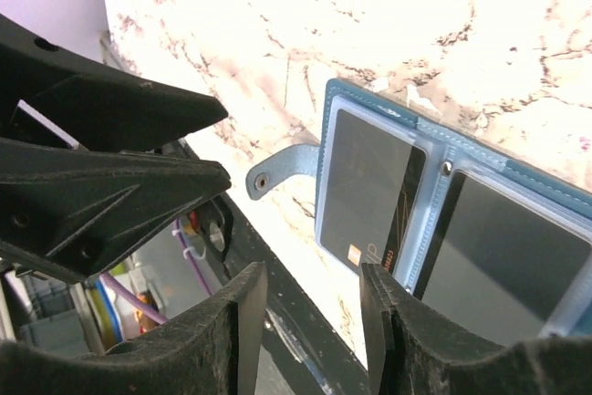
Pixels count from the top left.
- How far do the fingertips need to slide left or right to match up with the black credit card located at [376, 161]? Use centimeters. Return JSON. Use signs: + is right.
- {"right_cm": 2.8}
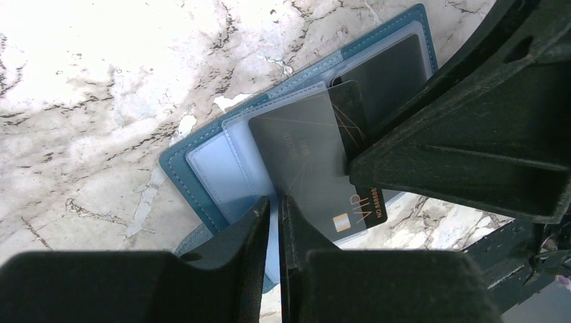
- How far do the fingertips need to slide left or right to match up with the black credit card located at [310, 136]? Use centimeters. Return JSON. Count right as positive.
- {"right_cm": 1.8}
